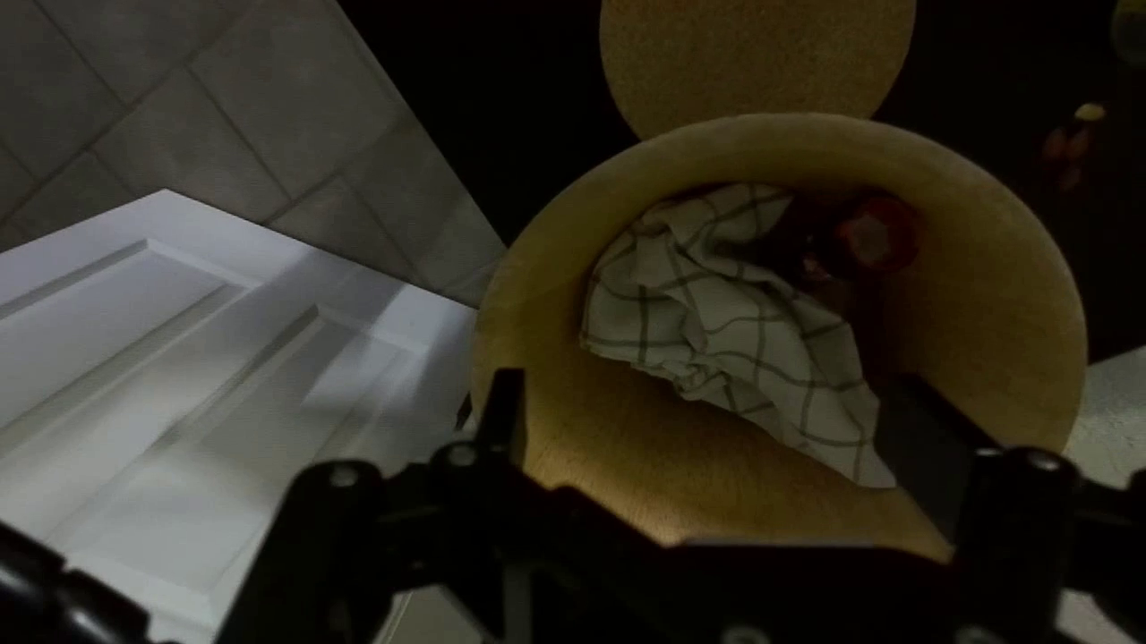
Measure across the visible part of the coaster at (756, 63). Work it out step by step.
True span ~ 17.8 cm
Edges: (604, 70), (900, 70)
Span in pixels = 900 - 604 = 296 px
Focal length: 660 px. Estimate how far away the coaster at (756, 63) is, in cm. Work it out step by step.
Distance = focal length * true span / span in pixels = 660 * 17.8 / 296 = 39.7 cm
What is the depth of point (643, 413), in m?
0.47
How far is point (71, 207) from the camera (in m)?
1.37
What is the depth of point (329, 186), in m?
1.26
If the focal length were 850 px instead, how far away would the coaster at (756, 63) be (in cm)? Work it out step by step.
Distance = focal length * true span / span in pixels = 850 * 17.8 / 296 = 51.1 cm
